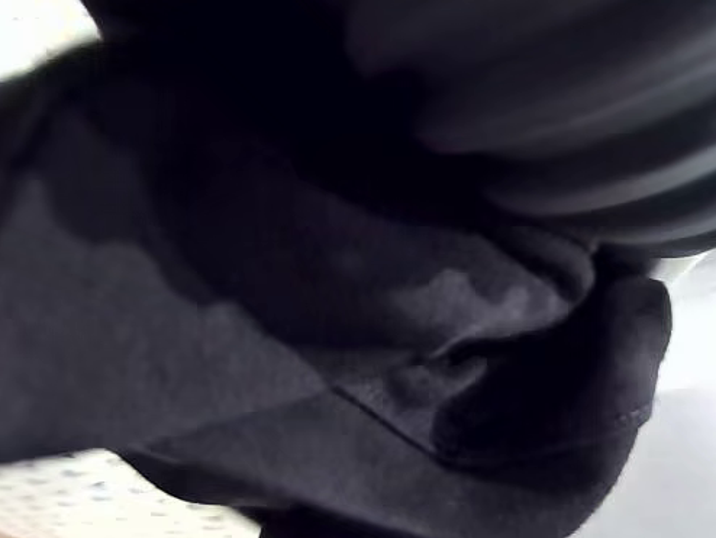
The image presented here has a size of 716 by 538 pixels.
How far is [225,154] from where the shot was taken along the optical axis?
6.4 centimetres

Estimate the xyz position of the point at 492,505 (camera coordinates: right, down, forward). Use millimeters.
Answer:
(23, 41, 70)

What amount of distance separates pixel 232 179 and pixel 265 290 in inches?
0.63

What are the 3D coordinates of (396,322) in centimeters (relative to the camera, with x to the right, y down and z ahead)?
(0.6, 0.8, 6.3)

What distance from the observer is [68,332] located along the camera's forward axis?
5.6 centimetres

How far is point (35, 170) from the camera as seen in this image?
0.058 metres

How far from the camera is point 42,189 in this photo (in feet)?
0.192

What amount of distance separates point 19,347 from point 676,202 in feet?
0.296

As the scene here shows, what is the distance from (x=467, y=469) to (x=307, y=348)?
0.036 m

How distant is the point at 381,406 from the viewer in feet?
0.230

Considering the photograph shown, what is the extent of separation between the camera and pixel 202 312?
2.39 inches

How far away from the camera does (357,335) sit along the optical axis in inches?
2.52

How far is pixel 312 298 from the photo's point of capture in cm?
6.3

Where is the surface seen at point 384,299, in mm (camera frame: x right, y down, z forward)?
(4, 5, 63)

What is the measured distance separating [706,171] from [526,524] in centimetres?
6.1

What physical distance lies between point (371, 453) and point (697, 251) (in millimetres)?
68

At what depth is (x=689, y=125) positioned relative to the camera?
53mm

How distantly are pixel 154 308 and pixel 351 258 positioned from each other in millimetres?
27
